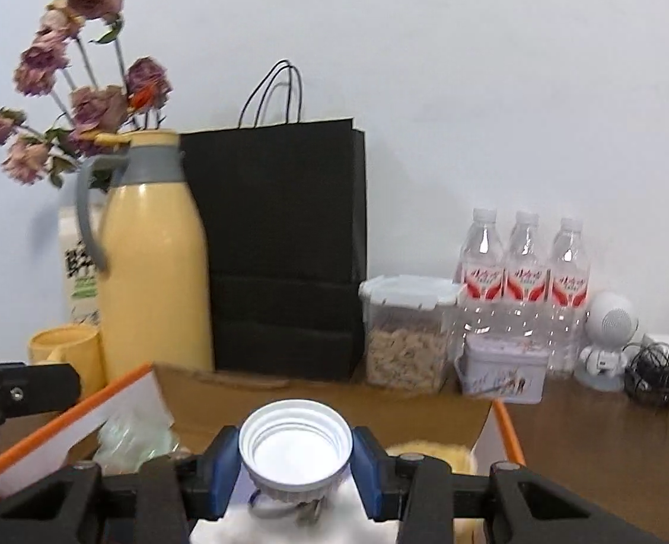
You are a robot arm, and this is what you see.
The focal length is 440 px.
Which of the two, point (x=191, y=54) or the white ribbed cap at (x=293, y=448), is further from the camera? point (x=191, y=54)
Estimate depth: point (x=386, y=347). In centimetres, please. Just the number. 52.0
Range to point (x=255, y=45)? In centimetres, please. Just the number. 62.2
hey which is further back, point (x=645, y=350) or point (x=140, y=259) point (x=645, y=350)
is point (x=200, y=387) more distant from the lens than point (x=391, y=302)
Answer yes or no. No.
